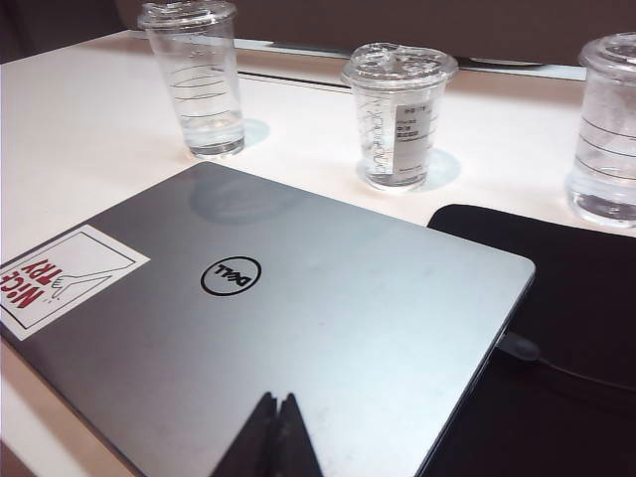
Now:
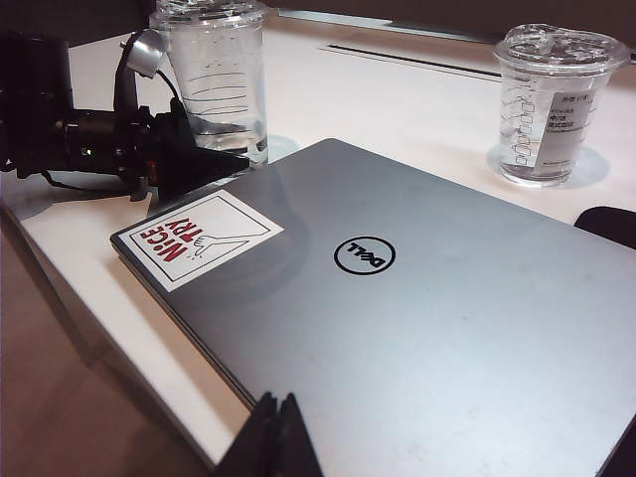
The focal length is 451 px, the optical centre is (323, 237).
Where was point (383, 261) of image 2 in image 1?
[249, 279]
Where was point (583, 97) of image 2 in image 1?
[422, 108]
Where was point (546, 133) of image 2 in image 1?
[396, 143]
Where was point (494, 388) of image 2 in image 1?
[344, 387]
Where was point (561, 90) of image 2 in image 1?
[402, 103]
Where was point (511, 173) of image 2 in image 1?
[376, 182]
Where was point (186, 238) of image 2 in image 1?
[43, 280]
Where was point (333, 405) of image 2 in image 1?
[189, 433]
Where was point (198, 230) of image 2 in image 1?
[57, 270]
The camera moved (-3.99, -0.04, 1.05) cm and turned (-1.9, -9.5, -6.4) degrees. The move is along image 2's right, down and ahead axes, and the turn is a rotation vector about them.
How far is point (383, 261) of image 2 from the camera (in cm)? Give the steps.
Same point in image 1: (249, 279)
Lens distortion: small
Without the rotation = (249, 279) rotated by (1.9, 9.5, 6.4) degrees = (321, 259)
Shift in x = 321 − 383 = -62 px
Pixels from centre = 321 − 323 = -2 px
Depth = (focal length × move right − pixels from centre × move ahead) / shift = (451 × (-3.99) − (-2) × 1.05) / (-62) = (-1799.49 − (-2.1)) / (-62) = -1797.39 / (-62) = 29.0 cm
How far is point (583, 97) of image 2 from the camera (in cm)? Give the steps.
Same point in image 1: (422, 108)
Lens distortion: small
Without the rotation = (422, 108) rotated by (1.9, 9.5, 6.4) degrees = (521, 101)
Shift in x = 521 − 583 = -62 px
Pixels from centre = 521 − 323 = 198 px
Depth = (focal length × move right − pixels from centre × move ahead) / shift = (451 × (-3.99) − 198 × 1.05) / (-62) = (-1799.49 − 207.9) / (-62) = -2007.39 / (-62) = 32.4 cm
